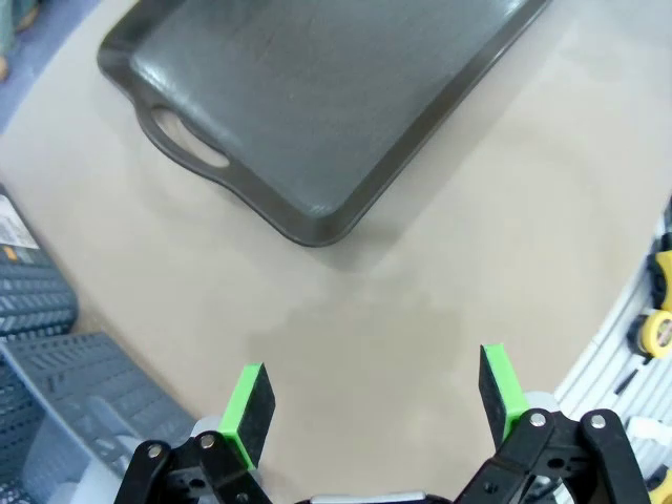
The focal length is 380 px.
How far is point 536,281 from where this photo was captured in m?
0.279

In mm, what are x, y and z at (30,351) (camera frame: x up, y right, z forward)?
(-60, -198, 183)

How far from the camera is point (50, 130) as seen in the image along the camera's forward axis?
29.1 centimetres

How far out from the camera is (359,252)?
283 millimetres

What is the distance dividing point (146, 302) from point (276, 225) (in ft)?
0.441

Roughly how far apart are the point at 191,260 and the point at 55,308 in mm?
128

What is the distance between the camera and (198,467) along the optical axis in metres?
0.087

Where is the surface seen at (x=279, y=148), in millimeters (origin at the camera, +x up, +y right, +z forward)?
(83, -45, 280)

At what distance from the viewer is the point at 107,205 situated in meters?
0.288

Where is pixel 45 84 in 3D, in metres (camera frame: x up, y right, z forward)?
(0.187, -0.316, 0.292)

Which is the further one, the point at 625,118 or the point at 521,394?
the point at 625,118

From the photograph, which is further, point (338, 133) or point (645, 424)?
point (645, 424)

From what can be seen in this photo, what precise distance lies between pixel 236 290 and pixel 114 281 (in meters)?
0.113

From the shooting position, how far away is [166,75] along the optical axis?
0.283 metres

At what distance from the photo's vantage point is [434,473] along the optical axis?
280mm

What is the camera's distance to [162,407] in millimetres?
260

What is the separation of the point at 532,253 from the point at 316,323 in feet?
0.591

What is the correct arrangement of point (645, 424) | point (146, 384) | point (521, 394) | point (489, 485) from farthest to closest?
1. point (645, 424)
2. point (146, 384)
3. point (521, 394)
4. point (489, 485)

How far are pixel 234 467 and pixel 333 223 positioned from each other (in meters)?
0.197

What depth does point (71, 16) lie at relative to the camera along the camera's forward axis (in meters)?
0.292

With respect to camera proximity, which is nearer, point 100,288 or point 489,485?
point 489,485

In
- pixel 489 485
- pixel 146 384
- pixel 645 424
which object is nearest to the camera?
pixel 489 485

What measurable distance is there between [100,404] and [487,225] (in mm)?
308
